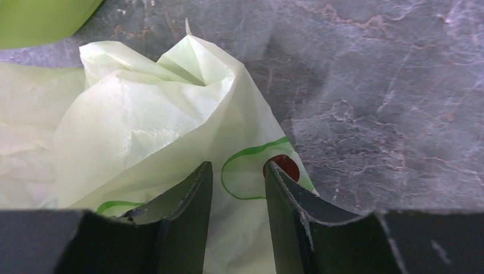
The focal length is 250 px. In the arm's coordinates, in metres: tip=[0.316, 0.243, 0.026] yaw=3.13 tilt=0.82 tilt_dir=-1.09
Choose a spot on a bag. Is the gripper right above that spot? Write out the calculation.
Bag: pixel (172, 113)
Where the gripper would land: (238, 166)
Offset right in the image ≈ -0.030 m
Offset up in the image ≈ 0.033 m
Image right, in the arm's axes = (cos(yaw), sin(yaw)) = (cos(3.13), sin(3.13)) = (-1.000, 0.012)
Image up, in the arm's axes = (-sin(yaw), cos(yaw)) = (-0.012, -1.000)
Move = offset right * image right + offset up * image up = -0.030 * (-1.000, 0.012) + 0.033 * (-0.012, -1.000) = (0.030, -0.033) m
New position = tip + move = (0.316, 0.243) + (0.030, -0.033) = (0.346, 0.210) m
Length of the move = sqrt(0.030^2 + (-0.033)^2) = 0.045 m
Lined up (within 0.02 m)? 0.045 >= 0.02, so no
